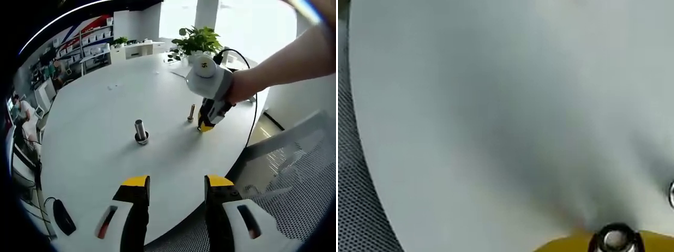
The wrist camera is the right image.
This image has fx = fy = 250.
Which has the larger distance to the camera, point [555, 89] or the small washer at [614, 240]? point [555, 89]
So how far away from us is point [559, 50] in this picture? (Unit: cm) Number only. 13.9
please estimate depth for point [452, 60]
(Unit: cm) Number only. 16.7
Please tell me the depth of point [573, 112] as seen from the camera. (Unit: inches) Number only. 5.1
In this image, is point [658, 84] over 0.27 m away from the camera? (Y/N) N
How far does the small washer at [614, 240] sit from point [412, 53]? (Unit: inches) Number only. 7.3
